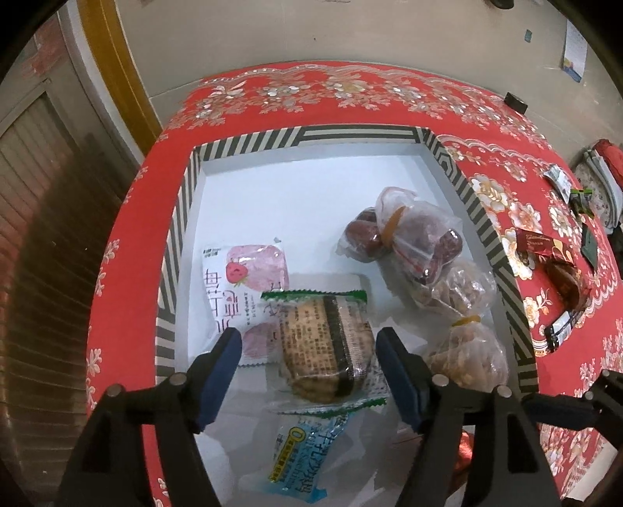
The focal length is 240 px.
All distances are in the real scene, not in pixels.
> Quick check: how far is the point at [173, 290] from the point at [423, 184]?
22.0cm
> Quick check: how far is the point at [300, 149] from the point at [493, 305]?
20.6cm
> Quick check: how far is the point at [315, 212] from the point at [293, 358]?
11.5cm
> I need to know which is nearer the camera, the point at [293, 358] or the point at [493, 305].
the point at [293, 358]
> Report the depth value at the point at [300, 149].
19.6cm
